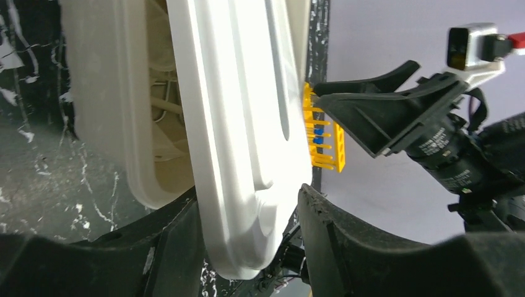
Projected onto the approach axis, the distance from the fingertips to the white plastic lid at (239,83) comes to 0.02 metres.
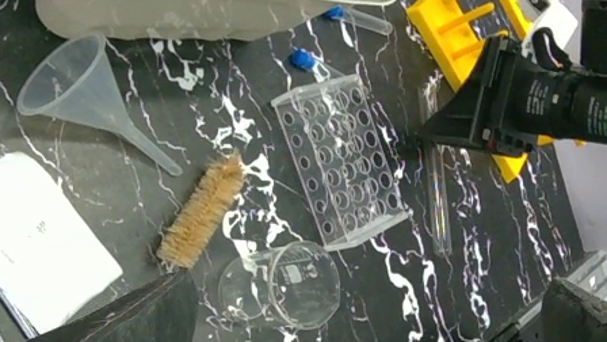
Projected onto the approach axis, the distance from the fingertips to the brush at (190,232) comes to 0.15 metres.
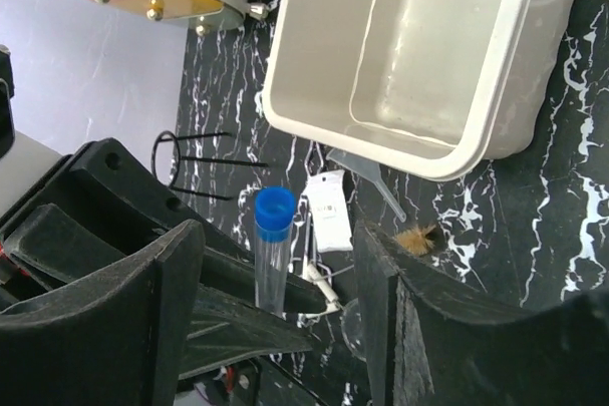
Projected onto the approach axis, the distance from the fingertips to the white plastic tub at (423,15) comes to 0.33 metres.
